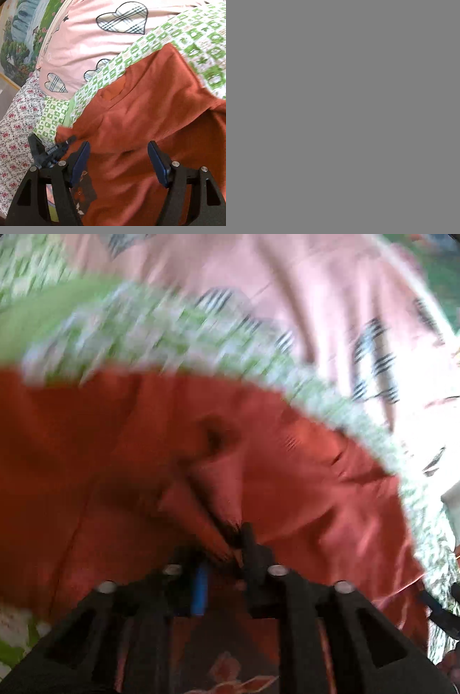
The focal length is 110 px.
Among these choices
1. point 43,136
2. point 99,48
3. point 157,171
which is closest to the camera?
point 157,171

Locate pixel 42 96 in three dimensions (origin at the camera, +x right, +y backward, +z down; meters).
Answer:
(-0.580, -0.729, -0.132)

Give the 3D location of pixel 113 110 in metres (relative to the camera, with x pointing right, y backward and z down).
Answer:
(0.001, -0.302, -0.007)

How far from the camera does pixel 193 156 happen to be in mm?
105

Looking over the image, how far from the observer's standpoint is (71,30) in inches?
13.44

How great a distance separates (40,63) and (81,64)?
1.905ft

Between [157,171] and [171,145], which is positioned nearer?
[157,171]

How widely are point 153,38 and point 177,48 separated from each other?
0.142 meters

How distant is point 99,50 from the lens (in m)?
0.416

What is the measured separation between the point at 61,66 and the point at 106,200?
23.63 inches

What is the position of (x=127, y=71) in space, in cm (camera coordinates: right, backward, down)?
(4.3, -31.4, -13.1)

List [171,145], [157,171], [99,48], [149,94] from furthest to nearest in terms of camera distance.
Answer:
[99,48] → [149,94] → [171,145] → [157,171]

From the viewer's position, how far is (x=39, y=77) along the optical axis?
67.7 cm

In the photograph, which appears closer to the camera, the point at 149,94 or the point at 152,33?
the point at 149,94

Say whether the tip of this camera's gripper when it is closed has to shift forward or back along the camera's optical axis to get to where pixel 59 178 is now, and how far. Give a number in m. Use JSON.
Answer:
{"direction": "back", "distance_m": 0.070}

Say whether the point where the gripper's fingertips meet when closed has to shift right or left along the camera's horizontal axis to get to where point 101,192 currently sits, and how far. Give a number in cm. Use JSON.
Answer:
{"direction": "left", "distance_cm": 3.6}

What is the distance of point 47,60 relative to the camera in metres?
0.494

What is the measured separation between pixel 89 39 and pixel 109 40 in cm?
8.7

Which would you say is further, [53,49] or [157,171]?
[53,49]

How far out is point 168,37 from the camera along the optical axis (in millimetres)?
219

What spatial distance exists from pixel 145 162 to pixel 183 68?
0.191 metres

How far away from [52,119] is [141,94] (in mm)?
687

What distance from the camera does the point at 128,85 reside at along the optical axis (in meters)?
0.300

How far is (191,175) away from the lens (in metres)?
0.058

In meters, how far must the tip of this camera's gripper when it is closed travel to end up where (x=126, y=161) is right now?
0.103

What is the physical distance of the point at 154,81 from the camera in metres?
0.223

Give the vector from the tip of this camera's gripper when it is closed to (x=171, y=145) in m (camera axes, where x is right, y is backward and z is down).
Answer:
(0.086, -0.020, 0.013)
